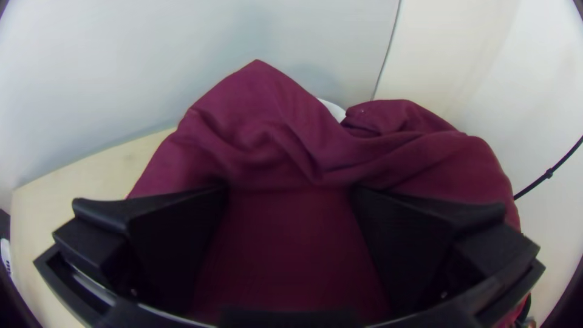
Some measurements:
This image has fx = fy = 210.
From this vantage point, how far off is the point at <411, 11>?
35.2 cm

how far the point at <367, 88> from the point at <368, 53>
12.5 cm

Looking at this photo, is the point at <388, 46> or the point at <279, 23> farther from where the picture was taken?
the point at <388, 46>

